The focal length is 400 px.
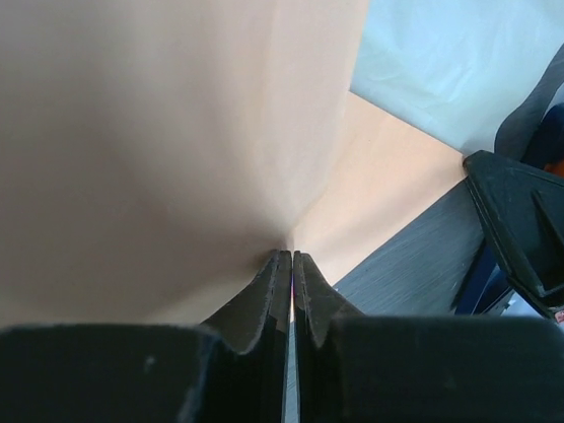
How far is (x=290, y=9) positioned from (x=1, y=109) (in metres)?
0.066

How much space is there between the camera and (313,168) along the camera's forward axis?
13.7cm

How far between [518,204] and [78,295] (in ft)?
0.652

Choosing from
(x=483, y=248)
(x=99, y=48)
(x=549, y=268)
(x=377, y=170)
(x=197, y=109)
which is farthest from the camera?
(x=483, y=248)

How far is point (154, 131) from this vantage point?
0.310ft

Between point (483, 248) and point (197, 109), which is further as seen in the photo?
point (483, 248)

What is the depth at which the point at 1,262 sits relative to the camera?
8.9cm

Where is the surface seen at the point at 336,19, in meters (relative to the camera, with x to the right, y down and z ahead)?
(0.015, -0.053, 0.108)

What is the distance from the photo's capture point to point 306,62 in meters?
0.110

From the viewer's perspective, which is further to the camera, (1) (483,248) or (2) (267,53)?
(1) (483,248)

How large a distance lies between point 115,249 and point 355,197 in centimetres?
9.5

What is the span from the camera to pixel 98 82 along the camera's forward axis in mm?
81

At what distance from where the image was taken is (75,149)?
0.280 ft

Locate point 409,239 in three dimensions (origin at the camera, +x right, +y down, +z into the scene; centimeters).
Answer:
(7.2, 1.6, 22.2)

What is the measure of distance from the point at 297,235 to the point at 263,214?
24 millimetres

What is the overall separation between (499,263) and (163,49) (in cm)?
22.6

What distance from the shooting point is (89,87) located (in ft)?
0.264

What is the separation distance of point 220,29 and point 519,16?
13.9cm

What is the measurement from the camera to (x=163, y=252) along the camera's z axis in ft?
0.380

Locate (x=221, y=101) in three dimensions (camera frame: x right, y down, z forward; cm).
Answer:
(-1.5, -2.8, 10.1)

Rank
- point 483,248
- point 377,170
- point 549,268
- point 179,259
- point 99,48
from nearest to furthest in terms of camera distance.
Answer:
point 99,48 < point 179,259 < point 377,170 < point 549,268 < point 483,248

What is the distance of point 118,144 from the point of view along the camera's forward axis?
9.0 centimetres
